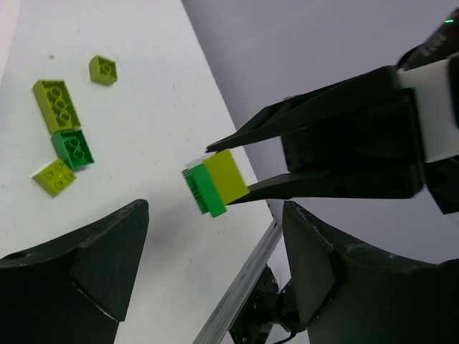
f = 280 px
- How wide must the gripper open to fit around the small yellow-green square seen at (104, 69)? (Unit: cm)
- roughly 3.8 cm
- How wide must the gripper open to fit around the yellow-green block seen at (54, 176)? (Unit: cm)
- roughly 3.5 cm
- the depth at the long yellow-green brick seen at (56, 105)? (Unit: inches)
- roughly 13.6 in
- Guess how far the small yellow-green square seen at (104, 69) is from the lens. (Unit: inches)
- roughly 16.4 in
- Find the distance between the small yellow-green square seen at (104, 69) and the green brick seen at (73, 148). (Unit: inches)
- roughly 5.5 in
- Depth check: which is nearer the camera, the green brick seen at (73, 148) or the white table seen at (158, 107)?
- the green brick
